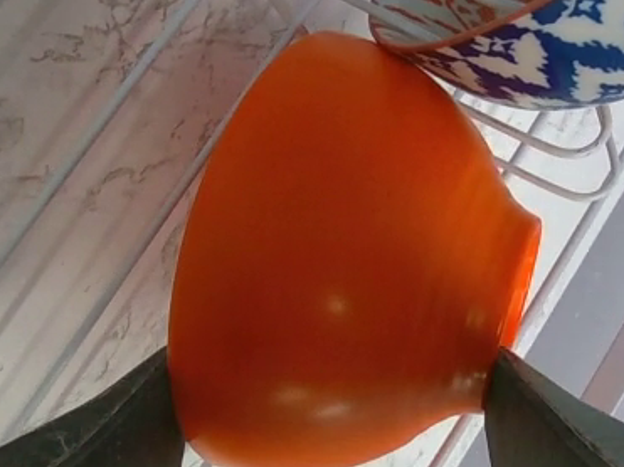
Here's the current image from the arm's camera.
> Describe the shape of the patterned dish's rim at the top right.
The visible part of its rim is curved.
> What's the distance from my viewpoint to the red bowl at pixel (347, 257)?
11.8 cm
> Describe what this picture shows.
A glossy orange bowl sits tilted on its side on a white wire rack between dark gripper fingers, with part of a blue-and-white patterned bowl at the top right.
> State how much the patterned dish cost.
Can't tell from the photo.
